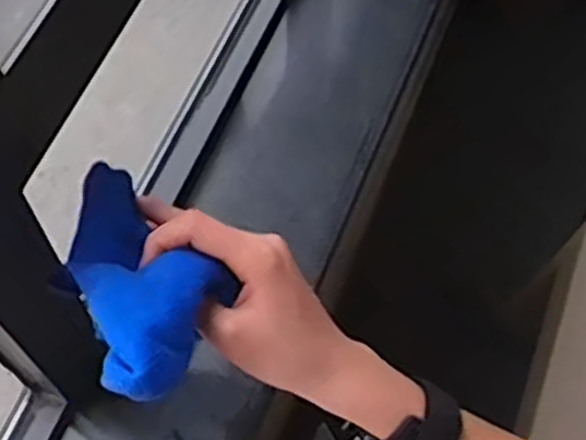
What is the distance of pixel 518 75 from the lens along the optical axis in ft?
6.119

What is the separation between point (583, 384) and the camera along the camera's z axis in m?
1.392

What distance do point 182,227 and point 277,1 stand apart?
0.449 meters

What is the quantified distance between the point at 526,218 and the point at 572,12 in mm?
481

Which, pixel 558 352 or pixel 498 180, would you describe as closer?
pixel 558 352

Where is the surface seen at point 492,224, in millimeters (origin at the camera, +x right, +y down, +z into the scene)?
(475, 10, 1985)

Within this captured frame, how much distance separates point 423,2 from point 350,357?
1.705ft

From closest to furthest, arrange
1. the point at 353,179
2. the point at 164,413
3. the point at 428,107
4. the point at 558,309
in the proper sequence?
the point at 164,413, the point at 353,179, the point at 558,309, the point at 428,107

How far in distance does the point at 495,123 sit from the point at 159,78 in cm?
121.5

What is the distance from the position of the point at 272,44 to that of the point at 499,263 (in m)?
1.313

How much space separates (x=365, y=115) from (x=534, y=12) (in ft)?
3.672

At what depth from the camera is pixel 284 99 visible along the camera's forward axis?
805 millimetres

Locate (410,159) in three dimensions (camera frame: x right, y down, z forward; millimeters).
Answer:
(268, -137, 1887)

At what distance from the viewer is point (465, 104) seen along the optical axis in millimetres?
1875

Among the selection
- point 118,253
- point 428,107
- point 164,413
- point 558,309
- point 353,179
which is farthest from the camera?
point 428,107

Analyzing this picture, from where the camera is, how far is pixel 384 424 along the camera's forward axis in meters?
0.471

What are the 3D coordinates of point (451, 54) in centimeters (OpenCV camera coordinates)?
(34.5, -36.3, 181.2)

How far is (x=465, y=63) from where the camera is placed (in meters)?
1.831

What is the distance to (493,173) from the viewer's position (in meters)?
1.947

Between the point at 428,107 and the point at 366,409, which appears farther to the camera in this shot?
the point at 428,107

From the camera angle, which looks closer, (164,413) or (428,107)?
(164,413)

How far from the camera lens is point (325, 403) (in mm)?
461

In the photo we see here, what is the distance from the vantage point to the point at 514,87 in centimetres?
188.2
